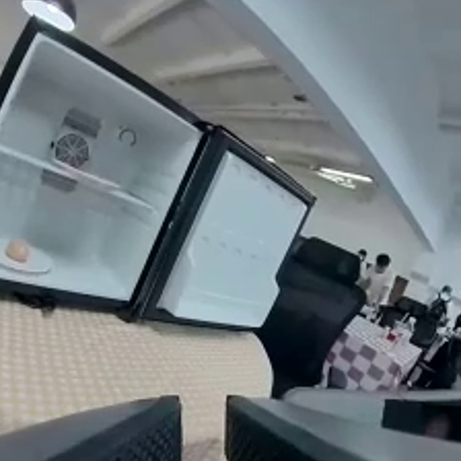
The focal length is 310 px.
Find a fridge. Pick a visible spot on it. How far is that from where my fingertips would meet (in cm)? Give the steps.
Where the fingertips would meet: pixel (220, 385), depth ≈ 11.0 cm
Fridge: pixel (169, 237), depth ≈ 67.0 cm
Ahead = object depth - fingertip depth = 67.0 - 11.0 = 56.0 cm
Right of the fingertips ≈ -7.1 cm
Down from the fingertips ≈ -6.3 cm
Total distance = √(ahead² + right² + down²) = √(56.0² + (-7.1)² + (-6.3)²) = 56.8 cm
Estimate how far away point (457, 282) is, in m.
4.544
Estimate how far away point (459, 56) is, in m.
2.366
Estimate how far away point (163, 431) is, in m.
0.095
